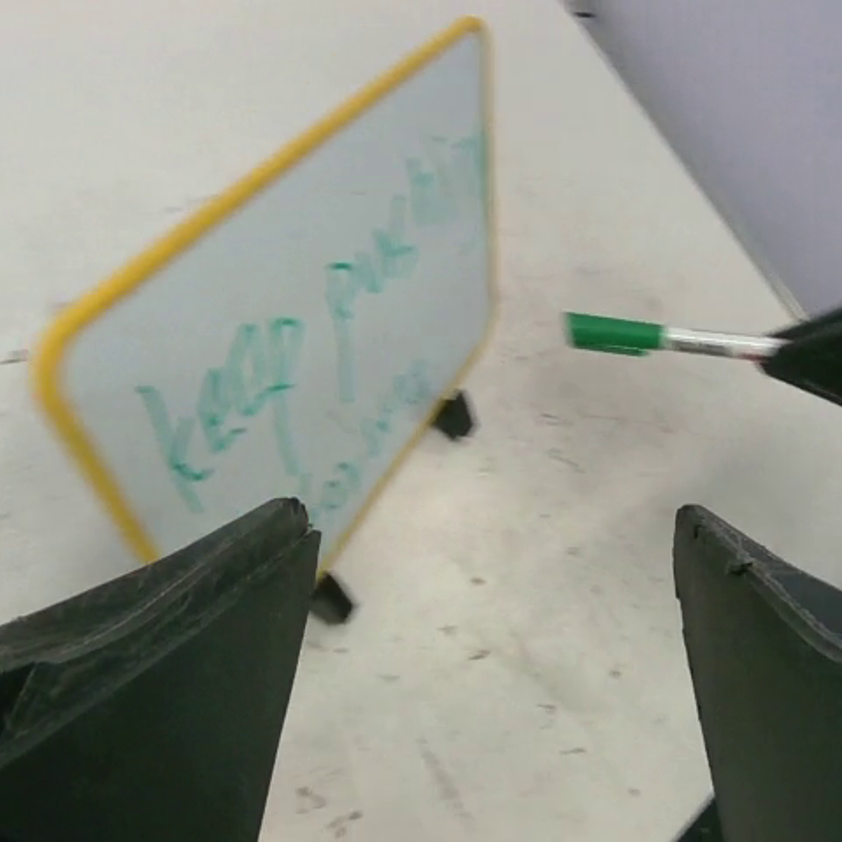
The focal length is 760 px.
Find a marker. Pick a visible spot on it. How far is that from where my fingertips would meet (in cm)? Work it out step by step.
Where the fingertips would meet: at (488, 517), depth ~ 14.9 cm
Marker: at (604, 334), depth ~ 31.0 cm
Ahead = object depth - fingertip depth = 31.0 - 14.9 = 16.1 cm
Right of the fingertips ~ 4.2 cm
Down from the fingertips ~ -5.6 cm
Total distance = sqrt(ahead**2 + right**2 + down**2) = sqrt(16.1**2 + 4.2**2 + (-5.6)**2) = 17.6 cm
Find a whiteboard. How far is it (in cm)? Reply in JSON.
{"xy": [248, 372], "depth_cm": 29.6}
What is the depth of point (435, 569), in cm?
45.7
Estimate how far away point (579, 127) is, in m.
0.75
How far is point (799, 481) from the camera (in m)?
0.66
